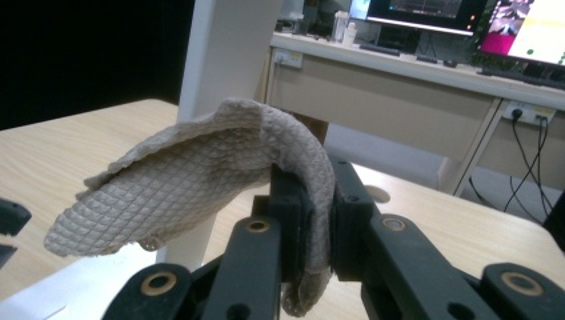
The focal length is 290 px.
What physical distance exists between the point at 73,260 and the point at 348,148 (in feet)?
7.14

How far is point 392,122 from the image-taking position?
62.39 inches

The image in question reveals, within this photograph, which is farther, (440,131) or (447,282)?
(440,131)

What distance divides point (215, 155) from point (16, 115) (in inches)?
43.47

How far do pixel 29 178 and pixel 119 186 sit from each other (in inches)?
14.85

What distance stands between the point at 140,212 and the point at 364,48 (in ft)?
5.88

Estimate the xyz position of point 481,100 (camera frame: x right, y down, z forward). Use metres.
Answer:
(0.947, -0.282, 1.364)

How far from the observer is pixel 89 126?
51.0 cm

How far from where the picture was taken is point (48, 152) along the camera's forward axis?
41.6 centimetres

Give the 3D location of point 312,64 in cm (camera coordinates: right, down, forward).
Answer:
(17.3, -54.1, 164.2)

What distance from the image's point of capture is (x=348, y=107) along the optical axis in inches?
65.23

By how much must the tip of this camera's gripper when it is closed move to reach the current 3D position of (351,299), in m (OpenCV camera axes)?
(0.057, 0.126, 0.162)

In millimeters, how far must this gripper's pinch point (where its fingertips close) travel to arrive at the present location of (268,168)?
19

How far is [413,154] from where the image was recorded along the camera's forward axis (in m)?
2.42

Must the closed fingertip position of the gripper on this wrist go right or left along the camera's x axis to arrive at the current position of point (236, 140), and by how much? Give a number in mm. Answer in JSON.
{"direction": "left", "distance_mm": 23}

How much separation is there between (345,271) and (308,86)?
169.9 centimetres

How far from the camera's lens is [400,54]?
1.61 m

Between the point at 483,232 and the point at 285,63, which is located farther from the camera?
the point at 285,63

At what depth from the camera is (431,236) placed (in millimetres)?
380

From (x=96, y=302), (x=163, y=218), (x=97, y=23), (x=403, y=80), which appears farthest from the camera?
(x=403, y=80)

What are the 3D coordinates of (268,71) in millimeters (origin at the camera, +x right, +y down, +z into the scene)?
(-82, -541, 1766)

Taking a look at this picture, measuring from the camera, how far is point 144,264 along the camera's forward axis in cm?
25.4

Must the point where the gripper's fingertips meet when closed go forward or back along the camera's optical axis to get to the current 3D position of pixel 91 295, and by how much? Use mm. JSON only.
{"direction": "forward", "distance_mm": 110}

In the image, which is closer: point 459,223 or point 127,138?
point 459,223

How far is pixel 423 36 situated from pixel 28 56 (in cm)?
199.3

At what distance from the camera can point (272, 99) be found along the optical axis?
6.077 ft

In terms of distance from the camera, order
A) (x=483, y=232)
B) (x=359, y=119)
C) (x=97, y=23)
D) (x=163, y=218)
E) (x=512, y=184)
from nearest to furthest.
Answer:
1. (x=163, y=218)
2. (x=483, y=232)
3. (x=97, y=23)
4. (x=359, y=119)
5. (x=512, y=184)
